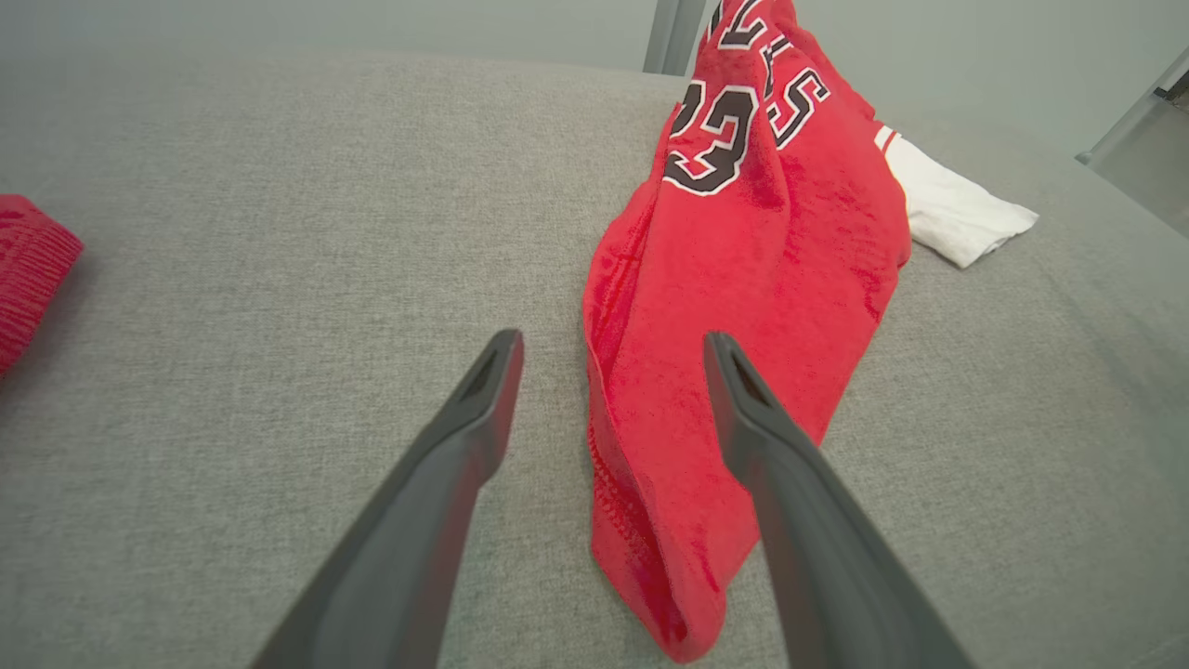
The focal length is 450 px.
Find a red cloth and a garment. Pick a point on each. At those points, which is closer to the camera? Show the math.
Red cloth: at (753, 249), depth ~ 21.4 cm
Garment: at (963, 221), depth ~ 28.1 cm
Compare the depths: 21.4 < 28.1
Closer to the camera: red cloth
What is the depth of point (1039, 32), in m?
0.726
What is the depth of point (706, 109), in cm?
26.4
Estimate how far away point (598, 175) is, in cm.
26.4
